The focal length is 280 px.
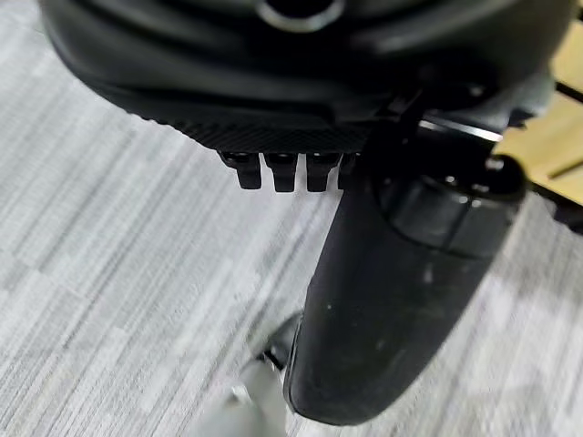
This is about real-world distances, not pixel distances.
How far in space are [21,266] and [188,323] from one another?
15.10 inches

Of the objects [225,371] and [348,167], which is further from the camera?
[225,371]

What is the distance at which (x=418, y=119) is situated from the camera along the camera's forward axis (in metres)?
0.05

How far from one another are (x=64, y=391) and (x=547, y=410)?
3.265ft

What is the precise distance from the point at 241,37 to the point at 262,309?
0.57 metres

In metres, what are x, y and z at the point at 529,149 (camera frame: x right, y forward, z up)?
(0.410, 0.508, 0.144)

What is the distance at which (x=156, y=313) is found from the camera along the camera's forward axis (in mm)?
568

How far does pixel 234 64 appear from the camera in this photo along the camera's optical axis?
4.6 cm

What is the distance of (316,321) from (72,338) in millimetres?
715

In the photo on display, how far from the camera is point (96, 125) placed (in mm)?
644

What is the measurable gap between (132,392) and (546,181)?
944mm

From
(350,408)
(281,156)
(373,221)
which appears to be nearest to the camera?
(373,221)

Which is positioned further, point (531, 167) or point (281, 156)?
point (531, 167)

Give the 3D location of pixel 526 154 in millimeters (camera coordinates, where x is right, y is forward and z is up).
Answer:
(419, 525, 141)

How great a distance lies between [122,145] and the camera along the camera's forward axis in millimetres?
635

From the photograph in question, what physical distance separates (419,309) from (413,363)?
18mm

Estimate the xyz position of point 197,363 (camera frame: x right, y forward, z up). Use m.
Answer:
(-0.219, 0.552, -0.271)

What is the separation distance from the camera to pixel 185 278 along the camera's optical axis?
0.58 meters

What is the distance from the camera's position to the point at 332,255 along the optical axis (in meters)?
0.06

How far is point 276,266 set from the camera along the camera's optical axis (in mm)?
590

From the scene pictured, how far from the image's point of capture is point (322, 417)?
8.1 cm

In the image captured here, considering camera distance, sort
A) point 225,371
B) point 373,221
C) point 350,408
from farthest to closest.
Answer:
point 225,371 → point 350,408 → point 373,221
